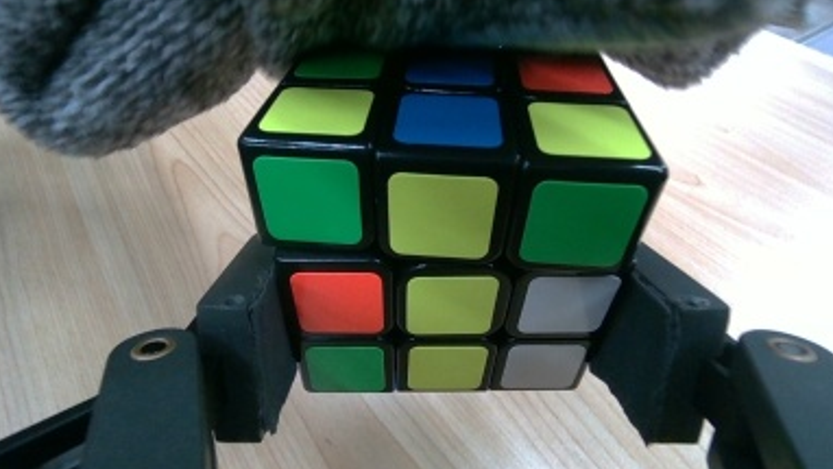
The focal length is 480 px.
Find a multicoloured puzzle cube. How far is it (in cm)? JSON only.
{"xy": [445, 217], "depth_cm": 6.6}
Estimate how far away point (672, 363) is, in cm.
6.8
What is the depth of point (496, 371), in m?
0.087
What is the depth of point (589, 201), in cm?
6.3
